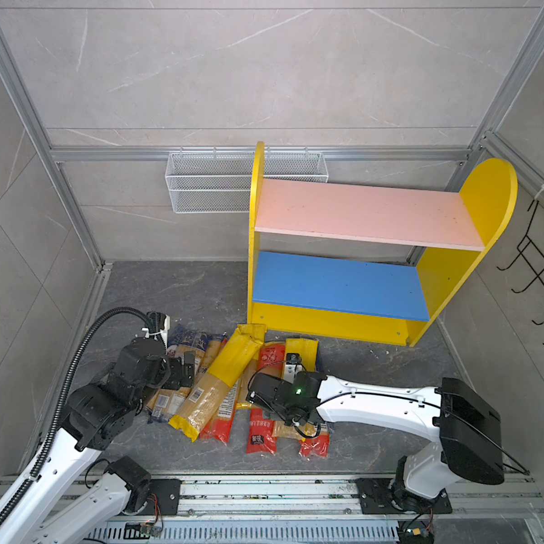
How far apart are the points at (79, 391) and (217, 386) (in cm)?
42.5
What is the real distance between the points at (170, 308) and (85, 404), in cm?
64.5
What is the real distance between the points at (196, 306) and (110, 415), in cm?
66.1
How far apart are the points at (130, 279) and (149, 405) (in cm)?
49.0
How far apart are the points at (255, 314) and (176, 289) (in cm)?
29.5
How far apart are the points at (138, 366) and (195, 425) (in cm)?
38.1
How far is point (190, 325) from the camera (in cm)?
105.5
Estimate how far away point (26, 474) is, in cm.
42.5
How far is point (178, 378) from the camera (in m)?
0.62
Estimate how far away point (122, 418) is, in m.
0.47
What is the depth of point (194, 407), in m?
0.82
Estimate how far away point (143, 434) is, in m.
0.84
